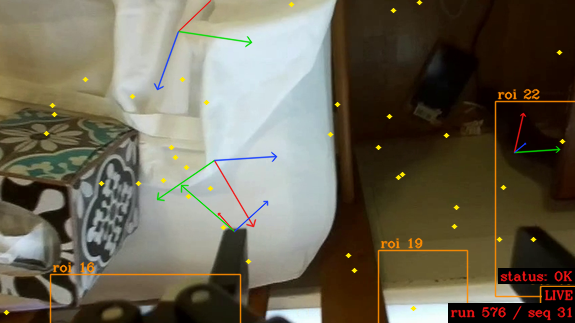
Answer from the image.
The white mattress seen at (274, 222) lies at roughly 51.7 centimeters from the camera.
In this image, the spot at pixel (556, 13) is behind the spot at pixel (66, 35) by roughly 71.8 centimeters.
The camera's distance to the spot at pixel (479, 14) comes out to 118.0 centimeters.
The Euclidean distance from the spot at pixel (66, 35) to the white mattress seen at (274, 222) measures 26.4 centimeters.
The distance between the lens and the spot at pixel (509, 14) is 117.4 centimeters.
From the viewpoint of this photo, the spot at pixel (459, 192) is 101.4 centimeters away.
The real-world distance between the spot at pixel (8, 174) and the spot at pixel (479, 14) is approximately 111.1 centimeters.
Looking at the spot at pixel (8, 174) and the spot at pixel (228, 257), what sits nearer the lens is the spot at pixel (228, 257).
